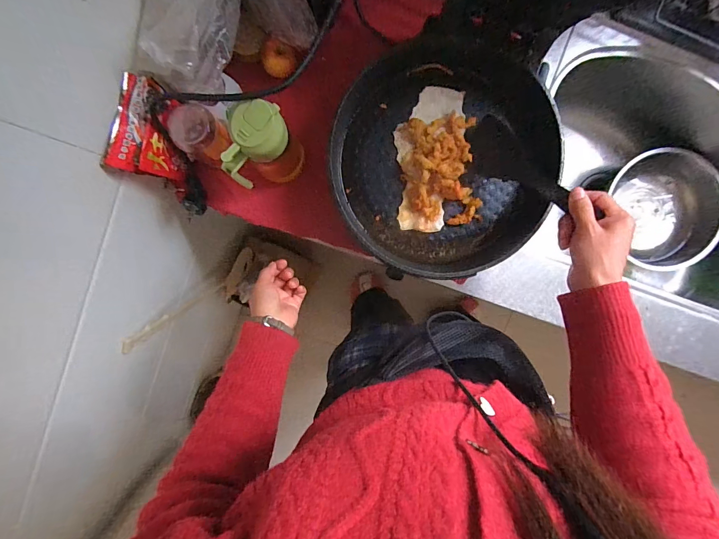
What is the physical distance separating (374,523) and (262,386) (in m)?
0.273

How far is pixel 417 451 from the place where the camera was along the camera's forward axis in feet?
0.844

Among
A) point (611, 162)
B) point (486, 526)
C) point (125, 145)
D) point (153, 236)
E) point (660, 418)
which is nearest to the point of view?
point (486, 526)

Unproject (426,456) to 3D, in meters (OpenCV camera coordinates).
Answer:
(0.048, 0.133, 0.254)

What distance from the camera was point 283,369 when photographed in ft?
1.553

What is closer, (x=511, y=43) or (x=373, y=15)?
(x=511, y=43)

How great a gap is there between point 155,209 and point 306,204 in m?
0.238

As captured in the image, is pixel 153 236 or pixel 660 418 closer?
pixel 660 418

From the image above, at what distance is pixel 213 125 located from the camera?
46.0 cm

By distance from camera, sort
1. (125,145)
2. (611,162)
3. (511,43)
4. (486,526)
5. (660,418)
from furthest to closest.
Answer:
1. (611,162)
2. (511,43)
3. (125,145)
4. (660,418)
5. (486,526)

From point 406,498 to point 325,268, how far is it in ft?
3.461

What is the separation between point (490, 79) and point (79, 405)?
2.560 ft

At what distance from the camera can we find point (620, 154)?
0.784 metres

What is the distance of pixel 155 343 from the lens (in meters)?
0.741

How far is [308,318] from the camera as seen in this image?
4.223ft

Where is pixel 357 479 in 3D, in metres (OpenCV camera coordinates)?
(-0.001, 0.136, 0.231)

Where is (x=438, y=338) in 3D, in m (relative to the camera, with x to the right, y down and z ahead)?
(0.102, 0.090, 0.463)

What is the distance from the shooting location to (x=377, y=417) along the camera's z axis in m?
0.291

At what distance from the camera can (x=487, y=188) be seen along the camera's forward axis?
0.533 metres

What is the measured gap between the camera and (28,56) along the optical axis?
1.050ft

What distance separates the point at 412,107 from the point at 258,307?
361mm

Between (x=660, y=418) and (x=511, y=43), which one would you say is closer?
(x=660, y=418)

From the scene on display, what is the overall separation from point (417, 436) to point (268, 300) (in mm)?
307
